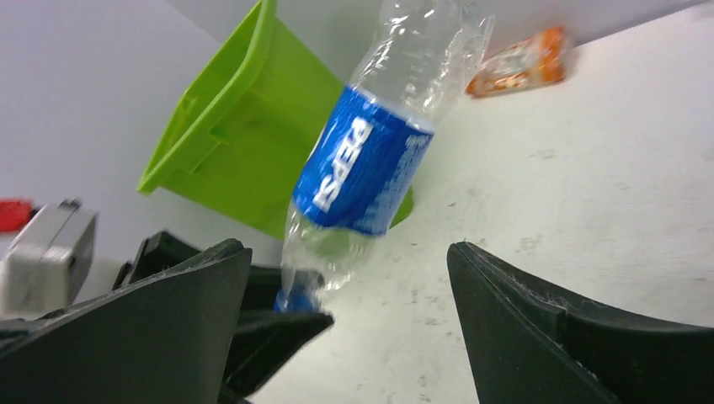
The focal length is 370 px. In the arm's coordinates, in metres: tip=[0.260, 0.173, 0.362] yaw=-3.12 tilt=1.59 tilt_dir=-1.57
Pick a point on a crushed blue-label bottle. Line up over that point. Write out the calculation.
Crushed blue-label bottle: at (370, 149)
Where the gripper would land: (605, 401)
Error right in the picture ≈ 0.005 m (measured parallel to the ground, though from here the point appears left of the landing spot)
Error up in the picture ≈ 0.065 m
Picture right, in the arm's axes = (cos(yaw), sin(yaw)) = (cos(-3.12), sin(-3.12)) = (-1.000, -0.022)
Picture up, in the arm's axes = (-sin(yaw), cos(yaw)) = (0.022, -1.000)
Move = error right · picture right + error up · picture up = 0.005 · (-1.000, -0.022) + 0.065 · (0.022, -1.000) = (-0.004, -0.065) m
New position = tip + move = (0.260, 0.173) + (-0.004, -0.065) = (0.256, 0.108) m
Distance to move = √((-0.004)² + (-0.065)²) = 0.065 m
Already lined up (within 0.02 m)? 0.065 ≥ 0.02, so no
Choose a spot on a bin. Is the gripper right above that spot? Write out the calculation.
Bin: at (256, 104)
Where the gripper would land: (605, 401)
Error right in the picture ≈ -0.185 m
Error up in the picture ≈ 0.314 m
Picture right, in the arm's axes = (cos(yaw), sin(yaw)) = (cos(-3.12), sin(-3.12)) = (-1.000, -0.022)
Picture up, in the arm's axes = (-sin(yaw), cos(yaw)) = (0.022, -1.000)
Move = error right · picture right + error up · picture up = -0.185 · (-1.000, -0.022) + 0.314 · (0.022, -1.000) = (0.192, -0.310) m
New position = tip + move = (0.260, 0.173) + (0.192, -0.310) = (0.452, -0.137) m
Distance to move = √(0.192² + (-0.310)²) = 0.365 m
Lined up (within 0.02 m)? 0.365 ≥ 0.02, so no
